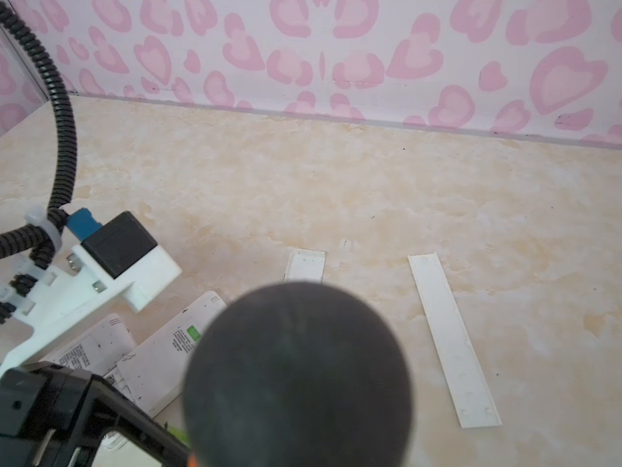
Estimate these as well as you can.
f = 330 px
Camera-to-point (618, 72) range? 0.414 m
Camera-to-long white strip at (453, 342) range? 0.286 m
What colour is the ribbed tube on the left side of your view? Black
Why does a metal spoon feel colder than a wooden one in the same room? Metal conducts heat away from your hand faster than wood does.
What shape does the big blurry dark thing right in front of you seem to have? Round, like a ball
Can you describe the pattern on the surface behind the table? It has pink heart shapes scattered over a pale background.
